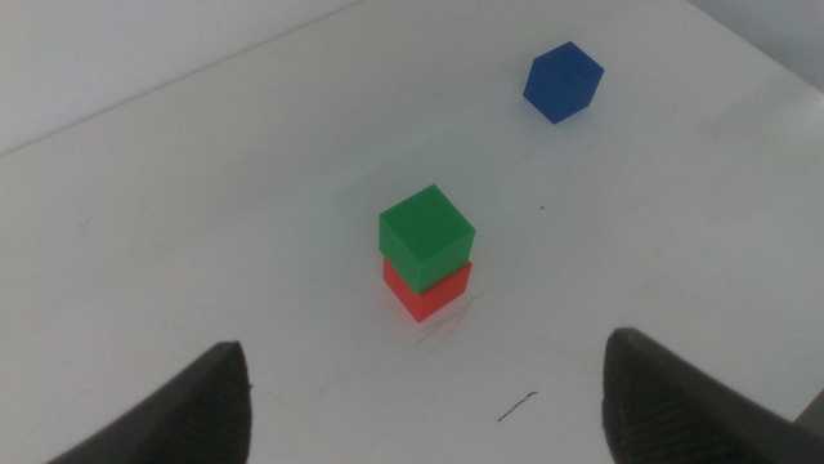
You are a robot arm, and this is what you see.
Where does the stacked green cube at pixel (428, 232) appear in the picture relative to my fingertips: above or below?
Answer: In the picture, the stacked green cube at pixel (428, 232) is above the fingertips.
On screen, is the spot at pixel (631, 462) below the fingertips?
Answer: Yes.
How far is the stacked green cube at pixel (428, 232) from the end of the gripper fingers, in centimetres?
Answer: 28.8 cm, roughly.
